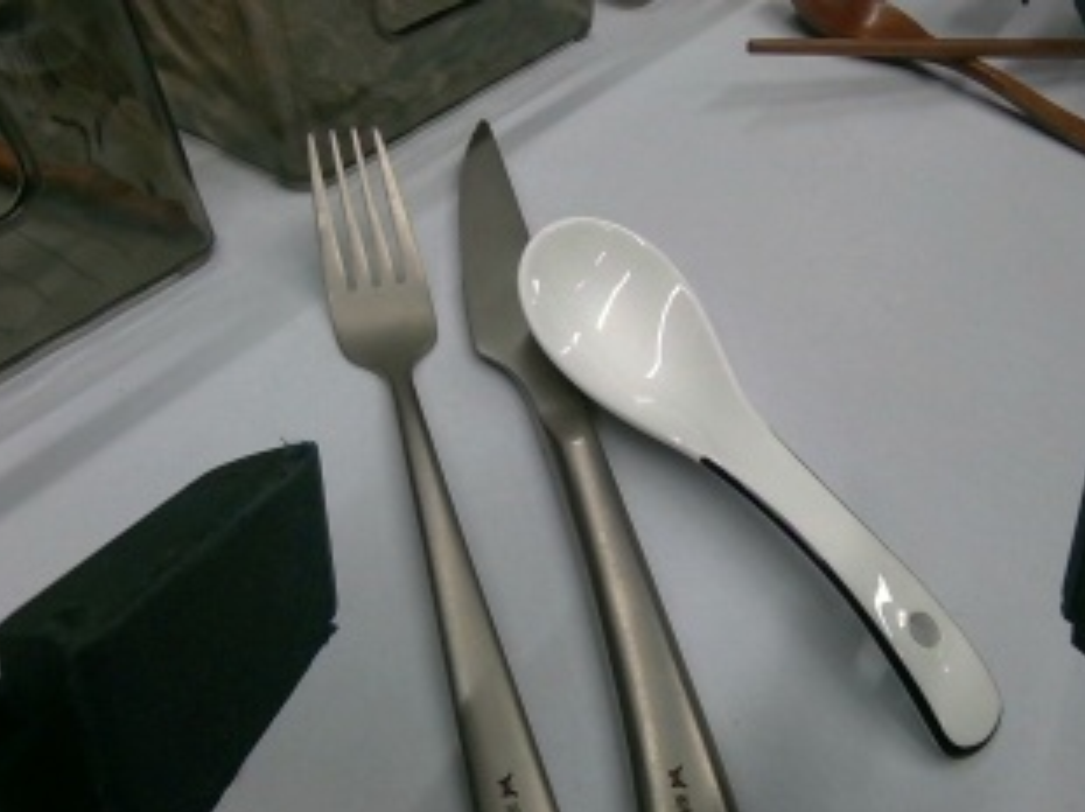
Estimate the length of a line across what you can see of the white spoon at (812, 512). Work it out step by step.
Physical size ~ 13.2 cm
Edges: (536, 237), (999, 699)
Size in the image = sqrt((999 - 536)**2 + (699 - 237)**2) = 654 px
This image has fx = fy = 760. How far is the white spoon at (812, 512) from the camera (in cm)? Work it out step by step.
Depth = focal length * physical size / size in the image = 760 * 13.2 / 654 = 15.3 cm
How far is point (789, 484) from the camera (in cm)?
14.8
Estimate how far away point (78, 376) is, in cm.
16.5
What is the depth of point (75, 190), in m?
0.156
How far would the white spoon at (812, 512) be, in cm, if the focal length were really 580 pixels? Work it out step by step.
Depth = focal length * physical size / size in the image = 580 * 13.2 / 654 = 11.7 cm
